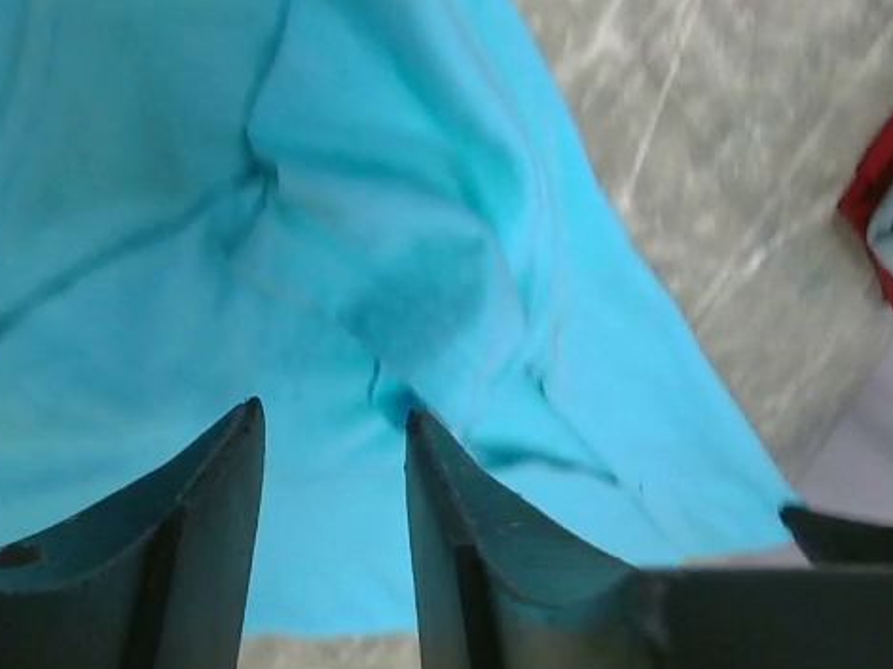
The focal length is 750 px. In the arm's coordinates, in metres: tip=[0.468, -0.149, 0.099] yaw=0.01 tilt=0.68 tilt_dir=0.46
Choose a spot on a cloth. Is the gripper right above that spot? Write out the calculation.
Cloth: at (245, 144)
Spot straight below the gripper: (169, 262)
Error right in the image ≈ 0.026 m
Error up in the image ≈ 0.028 m
Image right, in the arm's axes = (cos(yaw), sin(yaw)) = (cos(0.01), sin(0.01)) = (1.000, 0.010)
Image up, in the arm's axes = (-sin(yaw), cos(yaw)) = (-0.010, 1.000)
Move = error right × image right + error up × image up = 0.026 × (1.000, 0.010) + 0.028 × (-0.010, 1.000) = (0.026, 0.028) m
New position = tip + move = (0.468, -0.149) + (0.026, 0.028) = (0.494, -0.121) m
Distance to move = √(0.026² + 0.028²) = 0.038 m
Lined up (within 0.02 m)? 0.038 ≥ 0.02, so no
